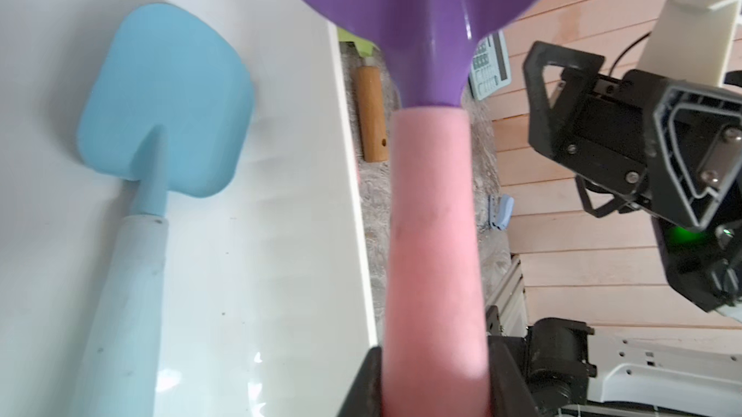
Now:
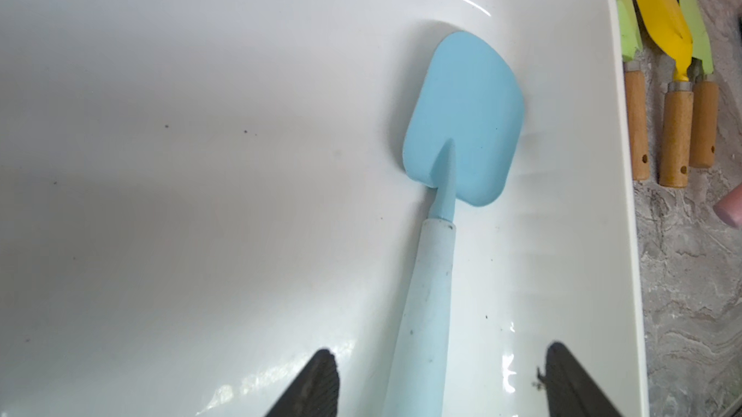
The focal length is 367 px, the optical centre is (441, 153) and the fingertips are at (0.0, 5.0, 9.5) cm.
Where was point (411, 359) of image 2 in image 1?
[101, 380]
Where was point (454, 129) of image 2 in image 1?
[161, 114]
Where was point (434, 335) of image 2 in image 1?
[135, 344]
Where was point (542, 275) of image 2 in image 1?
[283, 258]
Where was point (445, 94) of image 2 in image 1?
[144, 73]
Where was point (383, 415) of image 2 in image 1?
out of view
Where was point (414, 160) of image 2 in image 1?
[99, 149]
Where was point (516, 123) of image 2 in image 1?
[244, 108]
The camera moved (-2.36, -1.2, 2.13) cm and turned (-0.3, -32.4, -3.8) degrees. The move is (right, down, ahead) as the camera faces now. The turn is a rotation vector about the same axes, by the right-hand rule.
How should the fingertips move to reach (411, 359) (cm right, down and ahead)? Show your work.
Same point in image 1: (101, 380)
Lens distortion: small
With the camera's turn undone = (101, 380) rotated by (0.3, 32.4, 3.8) degrees = (364, 308)
Disparity in y = 308 - 359 = -51 px
Pixels from centre = 308 - 153 = 155 px
Depth = (focal length * move down - pixels from centre * move ahead) / disparity = (367 * (-1.2) - 155 * 2.13) / (-51) = (-440.4 - 330.15) / (-51) = -770.55 / (-51) = 15.1 cm
Right of the camera ≈ -1.2 cm
Down from the camera ≈ 7.9 cm
Offset = (right, down, depth) - fingertips = (-1.2, 7.9, 15.1) - (0.0, 5.0, 9.5) = (-1.2, 2.9, 5.6) cm
Between the fingers? no
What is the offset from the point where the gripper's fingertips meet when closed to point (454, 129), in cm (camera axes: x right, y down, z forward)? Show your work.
Same point in image 1: (161, 114)
Lens distortion: small
With the camera's turn undone = (161, 114) rotated by (0.3, 32.4, 3.8) degrees = (412, 111)
Disparity in x = 412 - 454 = -42 px
Pixels from centre = 412 - 441 = -29 px
Depth = (focal length * move right - pixels from centre * move ahead) / disparity = (367 * (-2.36) - (-29) * 2.13) / (-42) = (-866.12 - (-61.77)) / (-42) = -804.35 / (-42) = 19.2 cm
Right of the camera = (x - centre x) * depth / focal length = (454 - 441) * 19.2 / 367 = 0.7 cm
Down from the camera = (y - centre y) * depth / focal length = (129 - 153) * 19.2 / 367 = -1.3 cm
Offset = (right, down, depth) - fingertips = (0.7, -1.3, 19.2) - (0.0, 5.0, 9.5) = (0.7, -6.3, 9.7) cm
Between the fingers? no
